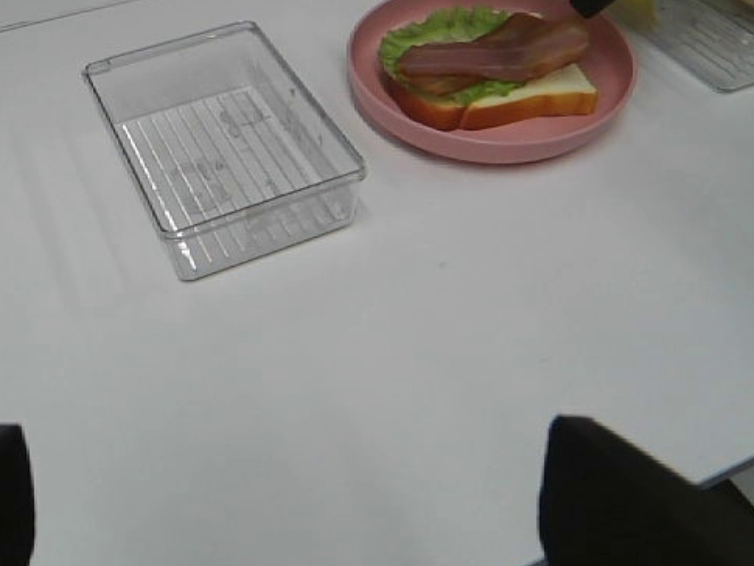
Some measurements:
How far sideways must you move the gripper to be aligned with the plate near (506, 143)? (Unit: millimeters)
right by 154mm
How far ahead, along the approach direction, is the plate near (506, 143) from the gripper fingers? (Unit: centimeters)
40.9cm
